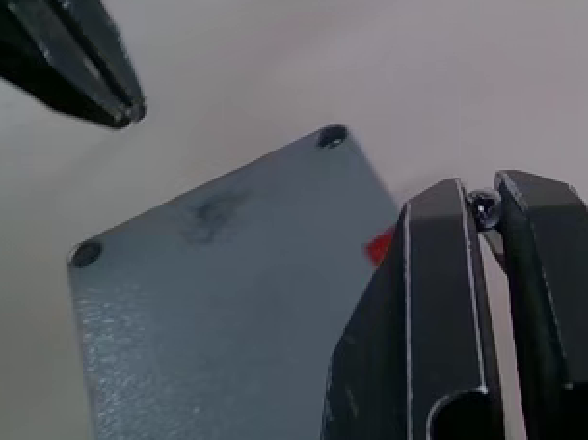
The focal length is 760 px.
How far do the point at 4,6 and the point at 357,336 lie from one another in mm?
119

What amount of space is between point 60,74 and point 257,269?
0.181 ft

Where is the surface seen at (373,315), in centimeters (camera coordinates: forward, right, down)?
(7.4, 0.8, 0.9)

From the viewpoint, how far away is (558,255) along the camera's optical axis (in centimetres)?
7.2

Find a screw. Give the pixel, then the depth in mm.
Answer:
(479, 199), 90 mm

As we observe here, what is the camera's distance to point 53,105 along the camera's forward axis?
165 millimetres

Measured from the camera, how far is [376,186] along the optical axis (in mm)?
164

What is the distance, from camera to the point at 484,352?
64 mm

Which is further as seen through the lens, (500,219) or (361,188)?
(361,188)

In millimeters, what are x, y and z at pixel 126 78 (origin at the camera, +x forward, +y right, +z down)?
(165, -34, -30)

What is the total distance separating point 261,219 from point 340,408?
0.098 m

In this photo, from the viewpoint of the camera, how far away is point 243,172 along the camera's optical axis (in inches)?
6.93

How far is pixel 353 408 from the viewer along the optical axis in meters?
0.067

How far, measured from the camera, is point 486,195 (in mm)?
91

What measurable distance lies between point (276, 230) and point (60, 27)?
0.060 metres

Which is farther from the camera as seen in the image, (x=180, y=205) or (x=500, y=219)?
(x=180, y=205)

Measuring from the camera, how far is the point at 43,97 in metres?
0.165
